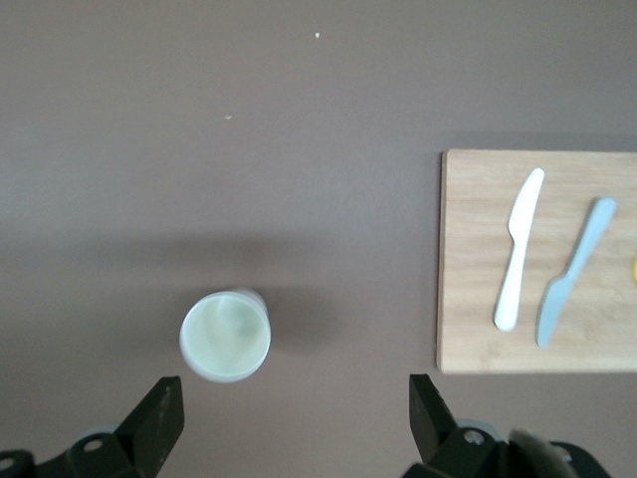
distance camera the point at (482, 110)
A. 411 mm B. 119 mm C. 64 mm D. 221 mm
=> A
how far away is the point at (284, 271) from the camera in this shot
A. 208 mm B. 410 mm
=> B
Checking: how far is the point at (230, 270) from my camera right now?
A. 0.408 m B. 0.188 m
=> A
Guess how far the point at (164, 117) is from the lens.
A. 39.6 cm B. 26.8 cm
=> A
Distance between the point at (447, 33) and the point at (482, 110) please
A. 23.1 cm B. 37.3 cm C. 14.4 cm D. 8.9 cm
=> D
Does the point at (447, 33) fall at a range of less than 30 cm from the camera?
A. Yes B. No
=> B
